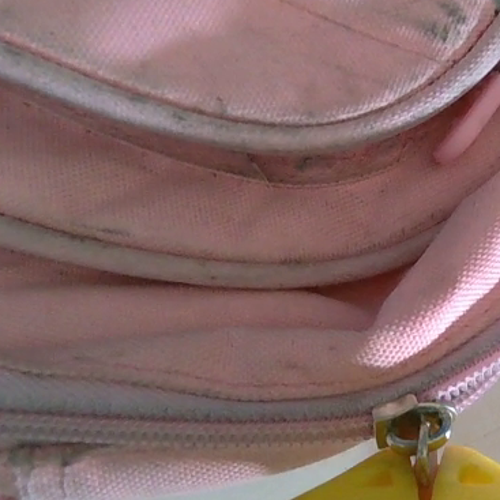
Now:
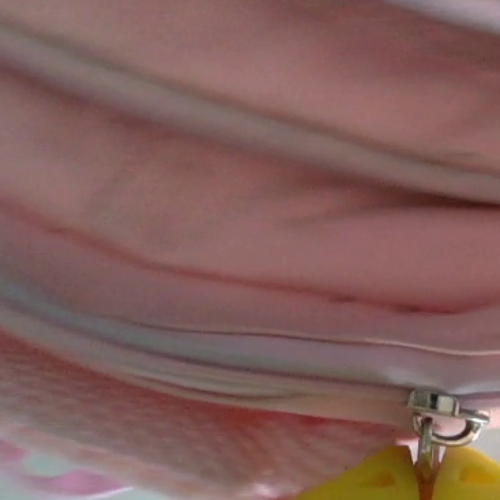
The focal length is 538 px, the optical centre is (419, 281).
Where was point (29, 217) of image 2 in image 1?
out of view
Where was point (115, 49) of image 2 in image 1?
out of view
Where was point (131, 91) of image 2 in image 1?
out of view
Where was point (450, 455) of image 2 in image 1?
on the gripper
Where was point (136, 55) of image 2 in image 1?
out of view
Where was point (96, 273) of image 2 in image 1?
out of view
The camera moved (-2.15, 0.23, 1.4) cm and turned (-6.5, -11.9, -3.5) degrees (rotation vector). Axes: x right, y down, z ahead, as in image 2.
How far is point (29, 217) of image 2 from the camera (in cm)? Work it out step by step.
Match in image 1: out of view, so can't triangulate
Depth by eye: about 9.6 cm
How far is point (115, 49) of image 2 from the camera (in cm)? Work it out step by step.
Match in image 1: out of view, so can't triangulate
Depth by eye: about 9.0 cm
